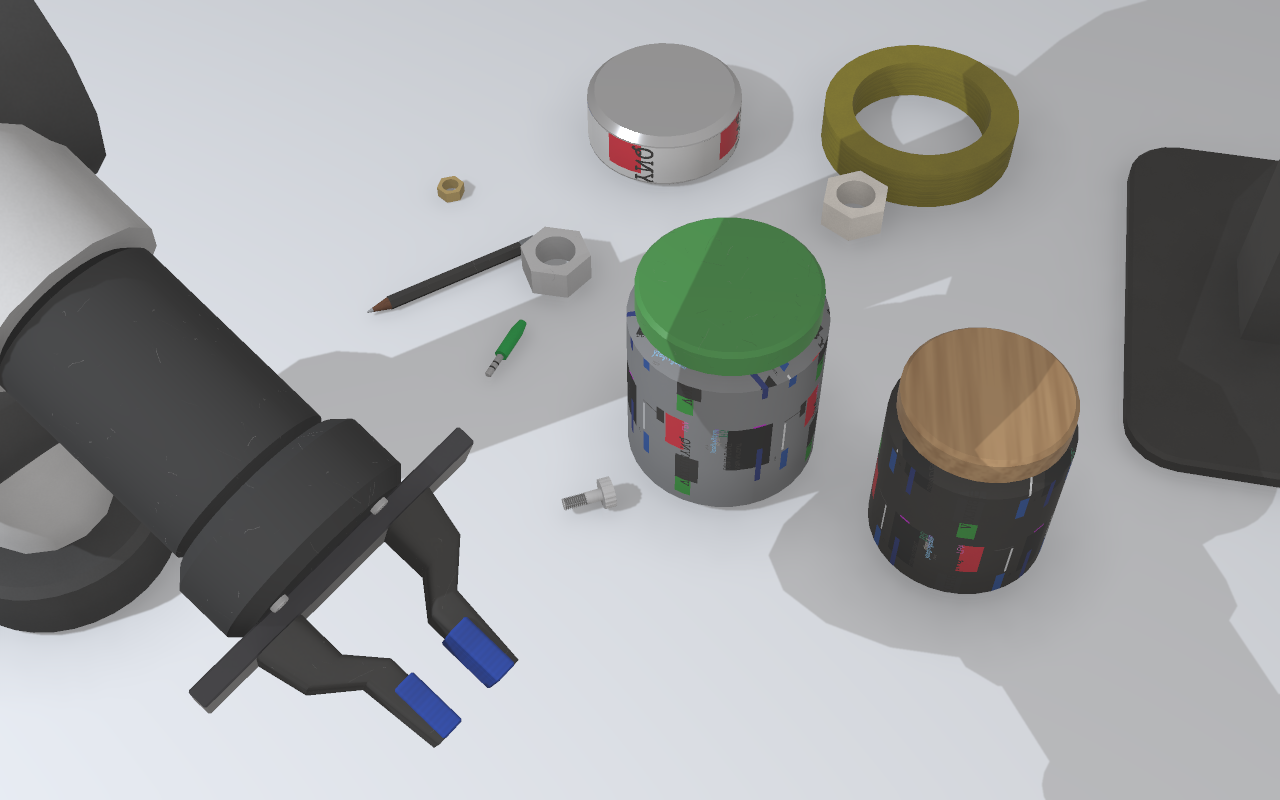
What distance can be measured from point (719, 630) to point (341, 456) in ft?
1.11

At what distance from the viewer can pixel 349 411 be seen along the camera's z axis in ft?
2.53

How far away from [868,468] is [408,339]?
23.9 centimetres

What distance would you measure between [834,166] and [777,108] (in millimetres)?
58

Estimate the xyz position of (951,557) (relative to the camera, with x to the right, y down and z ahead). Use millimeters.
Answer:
(134, 68, 679)

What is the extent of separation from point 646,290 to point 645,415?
63 mm

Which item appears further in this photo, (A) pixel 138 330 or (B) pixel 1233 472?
(B) pixel 1233 472

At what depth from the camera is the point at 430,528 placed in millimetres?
399

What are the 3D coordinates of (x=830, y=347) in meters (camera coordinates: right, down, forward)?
(0.096, -0.026, 0.796)

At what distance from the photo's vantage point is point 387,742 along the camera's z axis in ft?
2.18

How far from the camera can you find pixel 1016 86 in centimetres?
91.9

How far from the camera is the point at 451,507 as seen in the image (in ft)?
2.42

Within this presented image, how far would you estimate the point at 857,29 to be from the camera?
3.121 feet

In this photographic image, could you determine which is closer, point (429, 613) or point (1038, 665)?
point (429, 613)

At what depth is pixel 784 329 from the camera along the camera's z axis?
0.66 metres

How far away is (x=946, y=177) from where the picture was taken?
84.1 cm

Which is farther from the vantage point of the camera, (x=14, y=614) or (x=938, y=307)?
(x=938, y=307)
